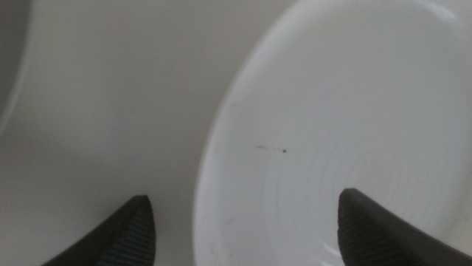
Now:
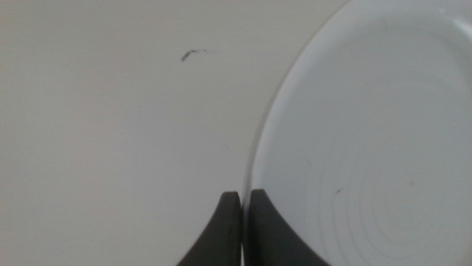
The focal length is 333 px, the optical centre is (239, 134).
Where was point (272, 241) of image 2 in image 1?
on the gripper
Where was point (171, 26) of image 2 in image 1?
out of view
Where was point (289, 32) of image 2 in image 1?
out of view
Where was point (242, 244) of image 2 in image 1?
on the gripper
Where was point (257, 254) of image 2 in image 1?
on the gripper
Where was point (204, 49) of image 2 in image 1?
out of view
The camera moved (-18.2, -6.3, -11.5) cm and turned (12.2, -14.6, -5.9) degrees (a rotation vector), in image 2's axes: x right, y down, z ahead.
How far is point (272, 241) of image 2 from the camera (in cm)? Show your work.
In image 1: it moves with the camera, so can't triangulate
Depth by eye ≈ 8.2 cm
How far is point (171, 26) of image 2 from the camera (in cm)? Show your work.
In image 1: out of view, so can't triangulate
Depth by eye ≈ 20.5 cm
